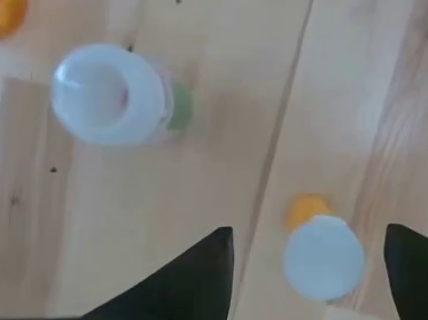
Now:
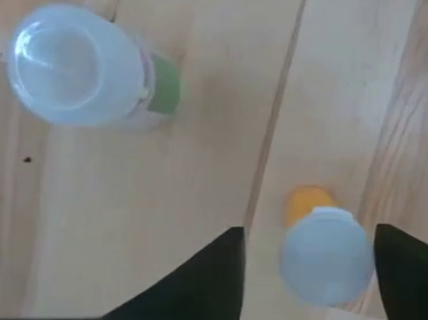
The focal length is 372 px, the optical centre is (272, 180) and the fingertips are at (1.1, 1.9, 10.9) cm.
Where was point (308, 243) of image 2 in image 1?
[307, 247]
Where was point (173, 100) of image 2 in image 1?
[187, 117]
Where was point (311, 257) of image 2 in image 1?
[309, 259]
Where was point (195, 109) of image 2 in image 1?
[206, 124]
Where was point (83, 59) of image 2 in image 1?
[116, 89]
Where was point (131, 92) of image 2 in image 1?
[155, 115]
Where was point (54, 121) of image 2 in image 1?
[88, 139]
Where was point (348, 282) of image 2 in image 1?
[343, 281]
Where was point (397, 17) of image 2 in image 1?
[388, 43]
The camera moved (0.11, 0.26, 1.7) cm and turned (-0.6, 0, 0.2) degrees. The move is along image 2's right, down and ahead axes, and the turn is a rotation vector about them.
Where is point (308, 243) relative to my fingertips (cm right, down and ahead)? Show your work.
Same point in image 1: (307, 247)
Lens distortion: small
Corrected for the turn = (307, 247) rotated by (0.6, 0, -0.2) degrees = (307, 243)
Shift in x = 307 - 308 = -1 px, too small to triangulate
Depth by eye: about 9.9 cm
Right of the camera = (x - centre x) * depth / focal length = (308 - 272) * 9.9 / 372 = 1.0 cm
Down from the camera = (y - centre y) * depth / focal length = (243 - 180) * 9.9 / 372 = 1.7 cm
Offset = (right, down, depth) - fingertips = (1.0, 1.7, 9.9) - (1.1, 1.9, 10.9) = (-0.1, -0.2, -1.0) cm
Would closing now pinch that exact spot? yes
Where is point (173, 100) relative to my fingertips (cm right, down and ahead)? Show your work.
Same point in image 1: (187, 117)
Lens distortion: small, but the point shifts too little to triangulate reliably
Depth by eye: about 14.5 cm
Right of the camera = (x - centre x) * depth / focal length = (173 - 272) * 14.5 / 372 = -3.9 cm
Down from the camera = (y - centre y) * depth / focal length = (100 - 180) * 14.5 / 372 = -3.1 cm
Offset = (right, down, depth) - fingertips = (-3.9, -3.1, 14.5) - (1.1, 1.9, 10.9) = (-5.0, -5.0, 3.6) cm
Would closing now pinch that exact spot? no
